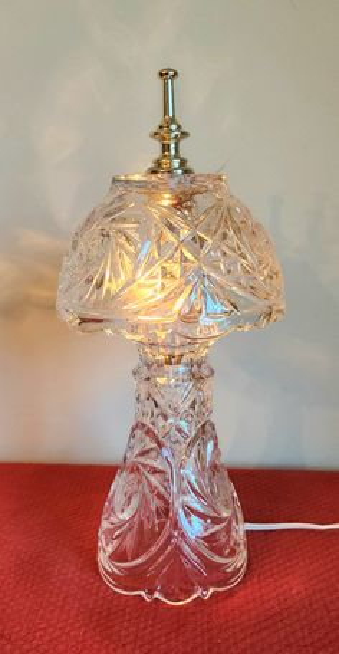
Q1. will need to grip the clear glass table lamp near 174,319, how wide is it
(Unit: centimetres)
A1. 12.6

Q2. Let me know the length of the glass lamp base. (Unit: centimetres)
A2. 15.4

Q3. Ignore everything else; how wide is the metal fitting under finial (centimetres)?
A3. 2.2

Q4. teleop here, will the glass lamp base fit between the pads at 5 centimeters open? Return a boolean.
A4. false

